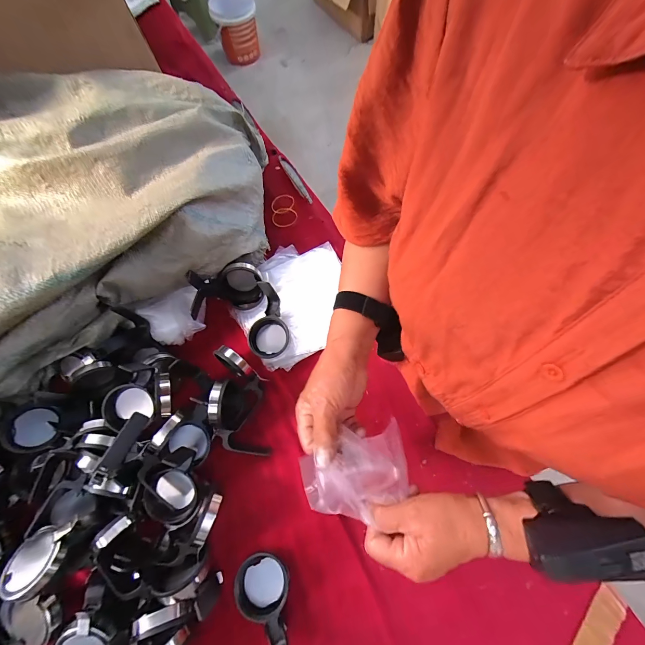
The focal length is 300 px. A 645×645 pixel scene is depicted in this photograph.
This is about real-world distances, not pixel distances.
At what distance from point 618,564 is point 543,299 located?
172mm

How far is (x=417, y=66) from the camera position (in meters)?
0.193

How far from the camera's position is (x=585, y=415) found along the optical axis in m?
0.179

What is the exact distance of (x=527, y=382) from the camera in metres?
0.199

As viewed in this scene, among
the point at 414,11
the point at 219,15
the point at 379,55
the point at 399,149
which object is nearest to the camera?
the point at 414,11

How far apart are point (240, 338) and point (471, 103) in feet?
1.522

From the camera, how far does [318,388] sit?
1.006 ft

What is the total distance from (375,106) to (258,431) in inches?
17.04

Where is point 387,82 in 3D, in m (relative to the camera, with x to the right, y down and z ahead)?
(0.045, -0.168, 0.211)

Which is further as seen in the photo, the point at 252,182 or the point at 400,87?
the point at 252,182

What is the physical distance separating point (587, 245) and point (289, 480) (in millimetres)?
443

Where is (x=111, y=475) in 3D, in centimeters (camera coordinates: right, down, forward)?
(-28.0, 20.3, 39.7)

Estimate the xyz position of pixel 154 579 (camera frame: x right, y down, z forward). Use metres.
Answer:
(-0.212, 0.325, 0.379)

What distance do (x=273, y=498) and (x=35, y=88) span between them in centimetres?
73.2

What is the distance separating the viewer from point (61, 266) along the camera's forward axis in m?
0.403

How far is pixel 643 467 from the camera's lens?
0.170m

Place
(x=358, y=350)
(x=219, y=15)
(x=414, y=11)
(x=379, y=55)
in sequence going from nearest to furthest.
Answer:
(x=414, y=11) → (x=379, y=55) → (x=358, y=350) → (x=219, y=15)

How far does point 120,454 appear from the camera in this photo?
0.393 m

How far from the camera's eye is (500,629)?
1.259ft

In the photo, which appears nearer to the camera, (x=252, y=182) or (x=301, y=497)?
(x=301, y=497)

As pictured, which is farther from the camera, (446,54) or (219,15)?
(219,15)

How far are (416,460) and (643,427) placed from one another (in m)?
0.324

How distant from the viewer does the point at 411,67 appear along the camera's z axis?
198 mm
